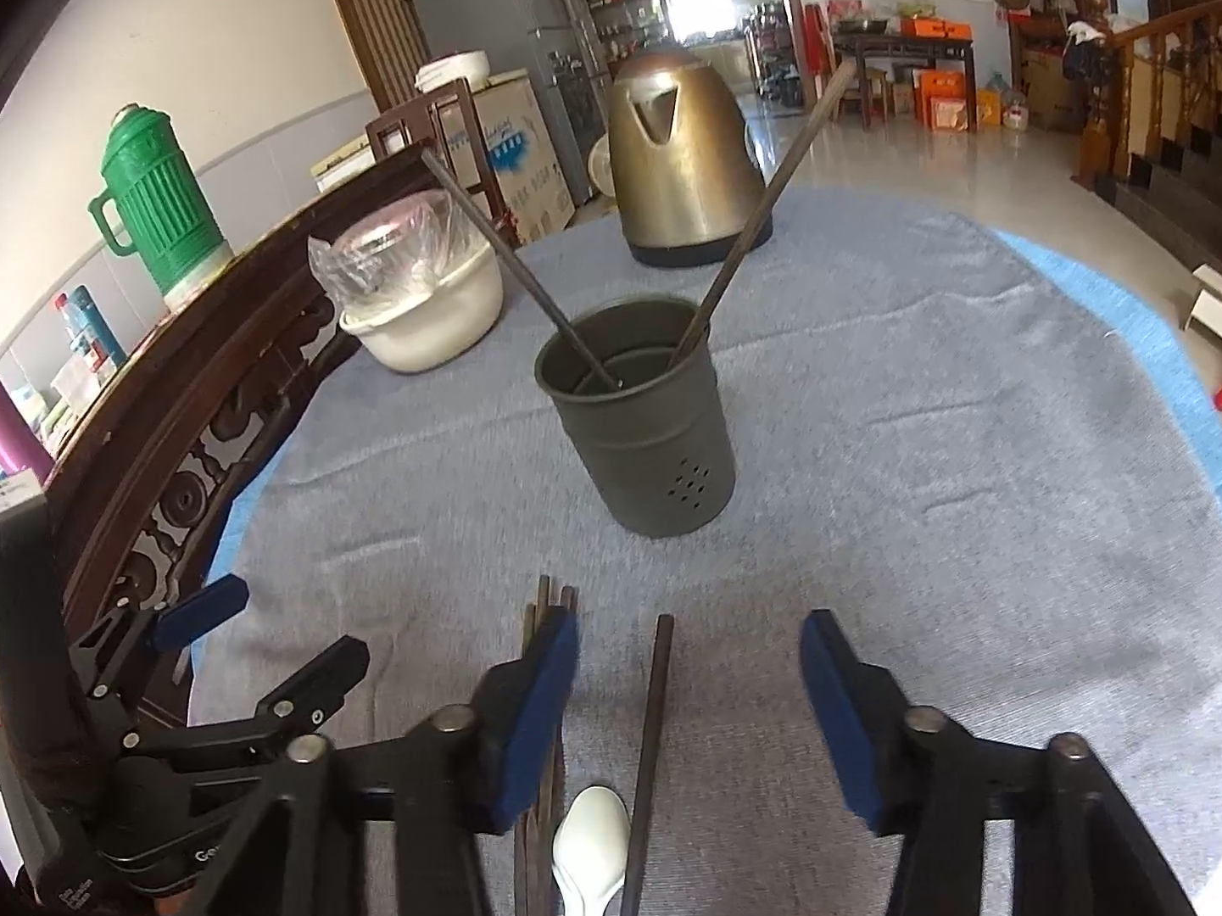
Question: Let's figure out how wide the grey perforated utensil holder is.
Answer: About 6.9 cm

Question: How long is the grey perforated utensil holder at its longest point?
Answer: About 12.1 cm

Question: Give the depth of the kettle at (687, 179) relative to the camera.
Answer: About 40.7 cm

